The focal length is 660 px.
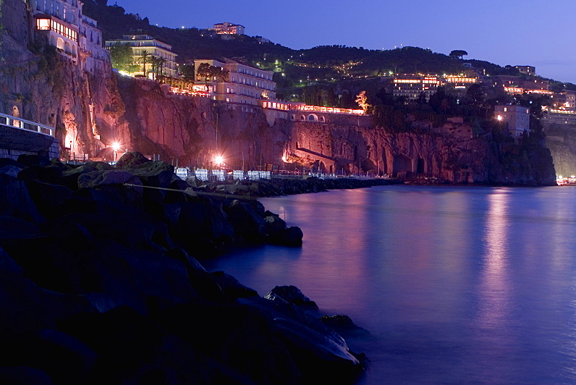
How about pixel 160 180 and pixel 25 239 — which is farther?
pixel 160 180

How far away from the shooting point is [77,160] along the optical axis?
49508 mm

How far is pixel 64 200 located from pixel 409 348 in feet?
24.4

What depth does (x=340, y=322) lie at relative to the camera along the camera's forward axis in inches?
465

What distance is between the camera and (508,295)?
16370 mm

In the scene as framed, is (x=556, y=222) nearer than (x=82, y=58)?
Yes

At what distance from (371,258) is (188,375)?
17878mm

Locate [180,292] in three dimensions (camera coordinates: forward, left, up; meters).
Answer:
(8.67, 1.42, -1.31)

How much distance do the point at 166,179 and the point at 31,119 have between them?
118 feet

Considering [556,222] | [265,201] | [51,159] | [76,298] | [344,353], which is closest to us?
[76,298]

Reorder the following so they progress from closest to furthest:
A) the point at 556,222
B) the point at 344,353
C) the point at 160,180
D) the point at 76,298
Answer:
the point at 76,298 < the point at 344,353 < the point at 160,180 < the point at 556,222

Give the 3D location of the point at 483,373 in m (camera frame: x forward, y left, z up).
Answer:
(9.79, -2.84, -2.63)

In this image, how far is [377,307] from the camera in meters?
14.1

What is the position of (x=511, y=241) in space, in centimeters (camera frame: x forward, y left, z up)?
(3116, -1038, -226)

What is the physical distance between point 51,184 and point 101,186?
159 inches

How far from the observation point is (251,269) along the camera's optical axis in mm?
17922

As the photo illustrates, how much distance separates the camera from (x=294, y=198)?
62236mm

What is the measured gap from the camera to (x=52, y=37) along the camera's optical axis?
6175 centimetres

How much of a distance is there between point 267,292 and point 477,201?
199ft

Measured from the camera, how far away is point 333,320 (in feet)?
39.0

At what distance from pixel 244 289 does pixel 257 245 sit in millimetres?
11996

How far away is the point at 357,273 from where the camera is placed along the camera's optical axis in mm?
18967

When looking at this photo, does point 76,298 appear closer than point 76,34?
Yes
